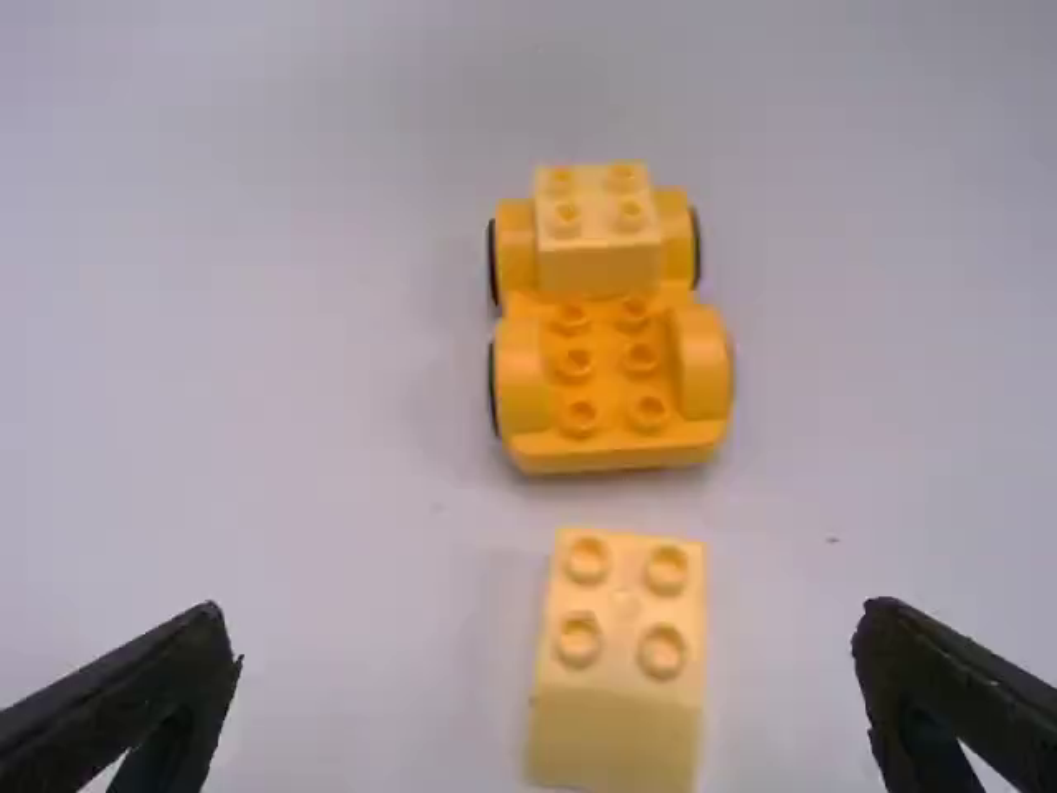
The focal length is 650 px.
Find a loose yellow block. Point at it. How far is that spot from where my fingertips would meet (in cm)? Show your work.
Where the fingertips would meet: at (545, 637), depth ≈ 9.5 cm
Loose yellow block: at (620, 663), depth ≈ 12.3 cm
Ahead = object depth − fingertip depth = 12.3 − 9.5 = 2.8 cm
Right of the fingertips ≈ 1.4 cm
Down from the fingertips ≈ 1.5 cm
Total distance = √(ahead² + right² + down²) = √(2.8² + 1.4² + 1.5²) = 3.5 cm
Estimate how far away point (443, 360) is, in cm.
19.5
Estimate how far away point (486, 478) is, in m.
0.171
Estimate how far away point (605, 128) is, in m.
0.259
